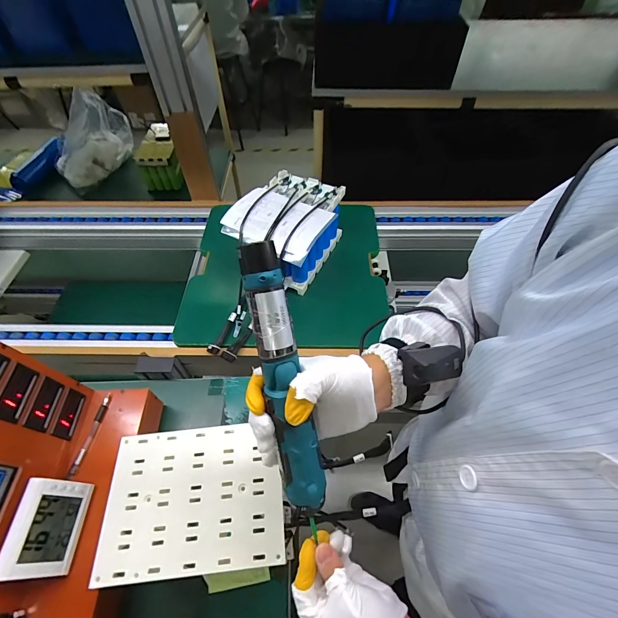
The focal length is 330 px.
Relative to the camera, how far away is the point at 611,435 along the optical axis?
19.0 centimetres

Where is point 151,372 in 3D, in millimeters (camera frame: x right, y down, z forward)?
(-334, 135, 696)

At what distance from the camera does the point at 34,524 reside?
43.5 cm

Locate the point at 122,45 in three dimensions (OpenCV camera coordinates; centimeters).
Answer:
(-44.2, -62.4, 77.8)

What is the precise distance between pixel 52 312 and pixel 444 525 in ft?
4.919

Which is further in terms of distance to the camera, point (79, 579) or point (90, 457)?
point (90, 457)

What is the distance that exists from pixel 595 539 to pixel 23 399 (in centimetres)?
65.4

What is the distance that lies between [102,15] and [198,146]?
0.309 metres

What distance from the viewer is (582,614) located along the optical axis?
19.6 cm

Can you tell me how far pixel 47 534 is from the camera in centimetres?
44.4

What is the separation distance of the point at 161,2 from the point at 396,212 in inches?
28.76

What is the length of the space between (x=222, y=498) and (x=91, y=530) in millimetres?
229

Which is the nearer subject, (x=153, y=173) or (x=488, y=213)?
(x=488, y=213)

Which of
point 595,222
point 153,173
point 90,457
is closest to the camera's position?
point 595,222

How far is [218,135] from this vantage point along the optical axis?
2.221m

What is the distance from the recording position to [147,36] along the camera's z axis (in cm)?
67.2

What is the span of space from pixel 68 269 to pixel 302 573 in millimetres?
1390

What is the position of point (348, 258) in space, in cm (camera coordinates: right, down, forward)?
(10.9, -13.7, 89.8)

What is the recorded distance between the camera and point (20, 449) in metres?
0.465

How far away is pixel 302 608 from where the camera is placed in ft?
1.064

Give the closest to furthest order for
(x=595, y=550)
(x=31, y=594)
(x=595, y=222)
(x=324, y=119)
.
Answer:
(x=595, y=550)
(x=595, y=222)
(x=31, y=594)
(x=324, y=119)

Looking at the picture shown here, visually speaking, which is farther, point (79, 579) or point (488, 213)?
point (488, 213)

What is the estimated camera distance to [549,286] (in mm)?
242
